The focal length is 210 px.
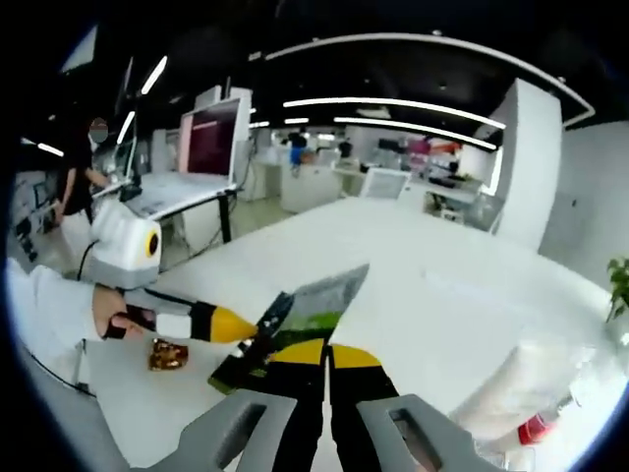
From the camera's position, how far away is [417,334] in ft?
0.892

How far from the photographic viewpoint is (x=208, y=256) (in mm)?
425

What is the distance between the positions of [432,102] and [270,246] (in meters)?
4.689

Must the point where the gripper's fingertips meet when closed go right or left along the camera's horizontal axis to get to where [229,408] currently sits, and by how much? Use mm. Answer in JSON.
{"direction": "left", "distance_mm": 43}

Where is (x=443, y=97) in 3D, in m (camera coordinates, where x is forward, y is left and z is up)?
(2.891, -2.323, 2.957)

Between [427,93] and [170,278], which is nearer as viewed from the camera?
[170,278]

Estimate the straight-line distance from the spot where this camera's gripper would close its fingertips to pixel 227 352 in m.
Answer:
0.183

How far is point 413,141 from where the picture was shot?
13.384ft

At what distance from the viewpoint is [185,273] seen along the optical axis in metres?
0.352

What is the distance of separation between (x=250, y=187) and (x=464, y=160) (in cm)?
473.3

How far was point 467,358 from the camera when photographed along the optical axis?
0.220 meters

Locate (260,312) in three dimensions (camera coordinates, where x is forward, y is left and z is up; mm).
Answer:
(294, 100, -100)

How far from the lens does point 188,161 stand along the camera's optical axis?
21.19 inches

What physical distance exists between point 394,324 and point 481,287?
0.901 feet

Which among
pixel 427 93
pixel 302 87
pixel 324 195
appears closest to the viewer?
pixel 324 195

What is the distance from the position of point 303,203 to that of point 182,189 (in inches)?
93.25

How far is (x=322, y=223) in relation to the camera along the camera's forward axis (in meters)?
0.671

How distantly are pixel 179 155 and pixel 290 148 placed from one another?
2.477 meters

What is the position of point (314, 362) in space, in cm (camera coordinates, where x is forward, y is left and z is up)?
(8.2, 0.5, -5.1)

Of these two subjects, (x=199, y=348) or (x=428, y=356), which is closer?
(x=199, y=348)

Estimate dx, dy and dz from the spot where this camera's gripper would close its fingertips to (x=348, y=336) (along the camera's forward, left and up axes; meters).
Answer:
(0.140, -0.018, -0.070)

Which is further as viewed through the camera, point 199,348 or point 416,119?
point 416,119

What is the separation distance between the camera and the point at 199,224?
1.592 m

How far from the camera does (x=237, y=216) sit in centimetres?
266.7

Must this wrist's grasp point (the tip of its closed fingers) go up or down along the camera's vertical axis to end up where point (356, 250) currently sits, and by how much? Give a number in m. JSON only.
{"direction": "up", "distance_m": 0.045}

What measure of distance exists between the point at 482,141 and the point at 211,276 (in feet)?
19.545

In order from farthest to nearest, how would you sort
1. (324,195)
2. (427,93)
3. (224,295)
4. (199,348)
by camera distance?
(427,93)
(324,195)
(224,295)
(199,348)
